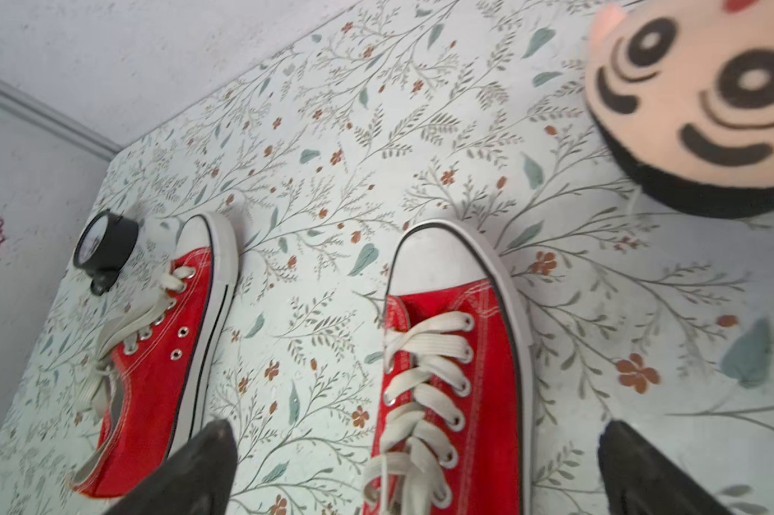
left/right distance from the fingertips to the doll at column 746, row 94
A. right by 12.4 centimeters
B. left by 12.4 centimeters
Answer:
A.
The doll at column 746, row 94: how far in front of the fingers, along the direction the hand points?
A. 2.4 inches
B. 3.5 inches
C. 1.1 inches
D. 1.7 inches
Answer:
B.
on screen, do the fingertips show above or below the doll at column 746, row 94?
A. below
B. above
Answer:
A.
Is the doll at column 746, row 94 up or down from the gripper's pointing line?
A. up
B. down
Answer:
A.
